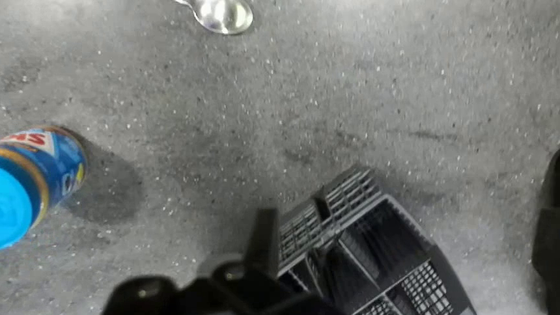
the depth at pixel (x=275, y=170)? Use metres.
0.498 m
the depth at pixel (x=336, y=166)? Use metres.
0.502 m
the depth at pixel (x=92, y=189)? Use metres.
0.494 m
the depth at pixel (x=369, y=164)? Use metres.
0.504 m
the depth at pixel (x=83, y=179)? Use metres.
0.478 m
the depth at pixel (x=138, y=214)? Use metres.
0.503 m
